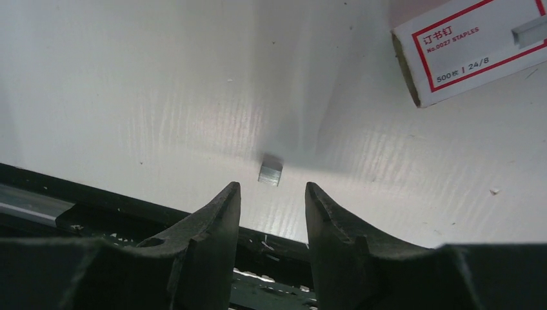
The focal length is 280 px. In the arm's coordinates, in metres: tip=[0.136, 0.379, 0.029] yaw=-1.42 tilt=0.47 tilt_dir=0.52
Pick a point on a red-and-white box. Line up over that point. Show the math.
Red-and-white box: pixel (458, 51)
Where the gripper would land: (278, 168)
Error right in the image ≈ 0.075 m
Error up in the image ≈ 0.070 m
Image right, in the arm's axes = (cos(yaw), sin(yaw)) = (cos(-1.42), sin(-1.42)) = (0.150, -0.989)
Image up, in the arm's axes = (-sin(yaw), cos(yaw)) = (0.989, 0.150)
Move = error right × image right + error up × image up = 0.075 × (0.150, -0.989) + 0.070 × (0.989, 0.150) = (0.080, -0.064) m
Goal = tip + move = (0.136, 0.379) + (0.080, -0.064) = (0.216, 0.315) m
Length of the move = √(0.080² + (-0.064)²) = 0.102 m
Lined up to begin with (within 0.02 m)? 0.102 ≥ 0.02, so no
